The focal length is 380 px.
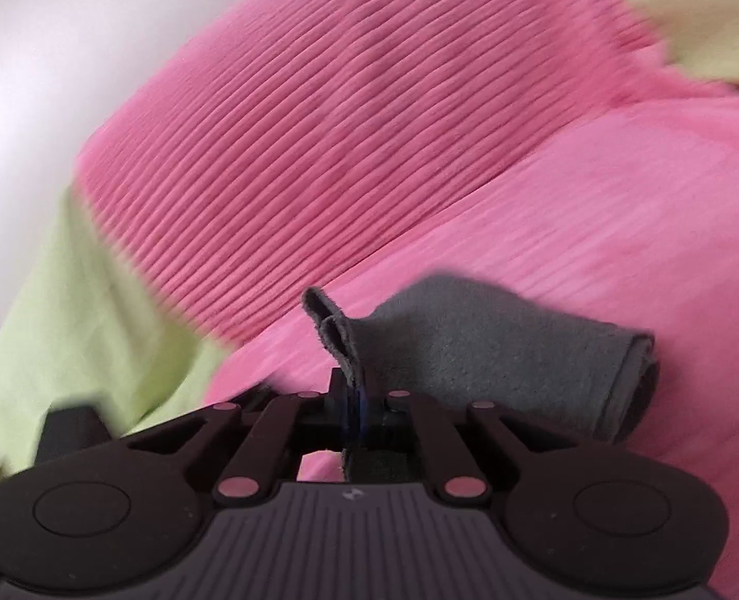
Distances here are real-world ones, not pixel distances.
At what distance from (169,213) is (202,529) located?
53.8 centimetres

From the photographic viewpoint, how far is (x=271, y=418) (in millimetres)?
83

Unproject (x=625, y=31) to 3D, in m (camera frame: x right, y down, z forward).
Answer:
(0.343, -0.346, 0.332)

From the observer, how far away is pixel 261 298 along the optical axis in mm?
568

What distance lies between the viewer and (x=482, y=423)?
3.15 inches

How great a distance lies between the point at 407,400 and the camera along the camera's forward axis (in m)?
0.098

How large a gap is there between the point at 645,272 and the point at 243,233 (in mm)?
476

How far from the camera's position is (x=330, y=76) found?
0.428m

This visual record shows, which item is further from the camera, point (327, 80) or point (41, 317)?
point (41, 317)

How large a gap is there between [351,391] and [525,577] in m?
0.078

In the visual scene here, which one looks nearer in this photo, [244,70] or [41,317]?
[244,70]

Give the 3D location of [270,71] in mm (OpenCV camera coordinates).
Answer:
(-124, -290, 421)

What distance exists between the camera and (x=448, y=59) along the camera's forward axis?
0.421 meters

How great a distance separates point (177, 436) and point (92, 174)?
59.8cm

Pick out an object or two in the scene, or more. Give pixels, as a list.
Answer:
- grey cloth (489, 356)
- white wall (23, 82)

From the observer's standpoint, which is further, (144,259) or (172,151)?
(144,259)

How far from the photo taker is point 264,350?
54.4cm

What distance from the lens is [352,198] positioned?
49.8 centimetres
